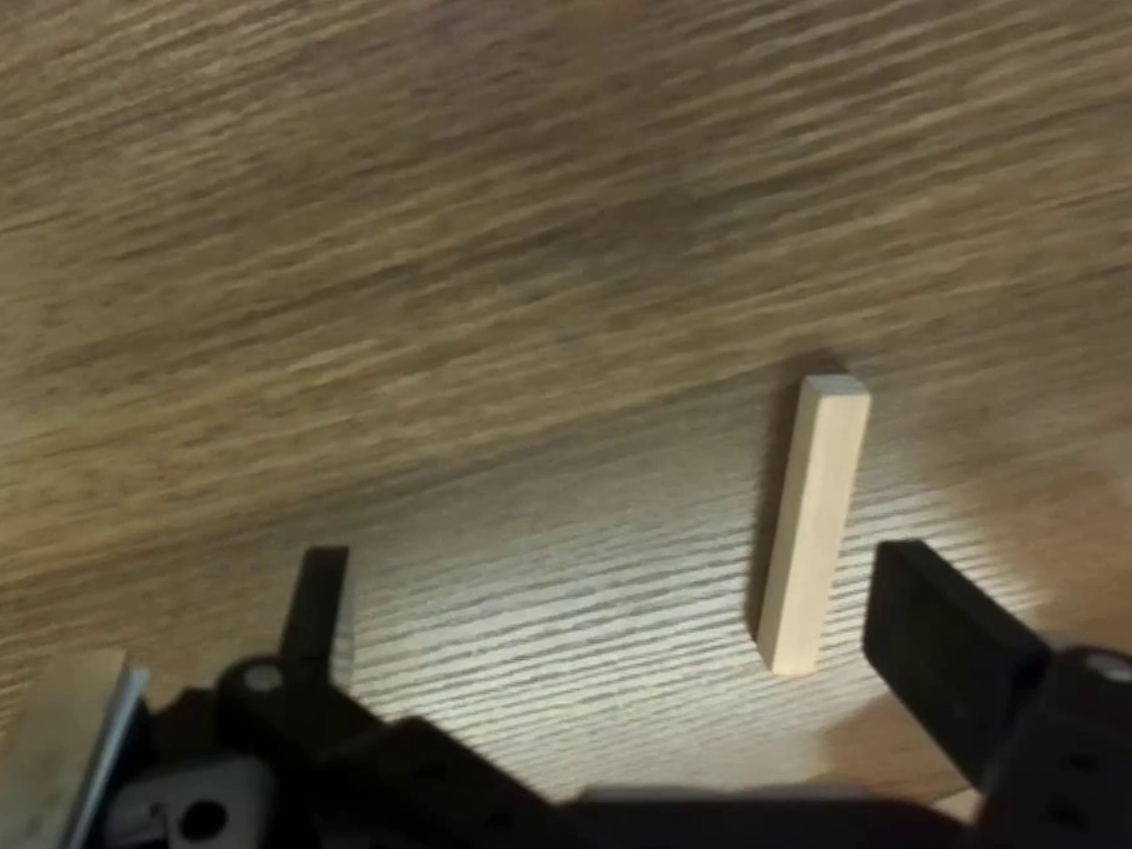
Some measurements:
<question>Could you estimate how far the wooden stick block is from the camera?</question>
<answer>approximately 7 inches</answer>
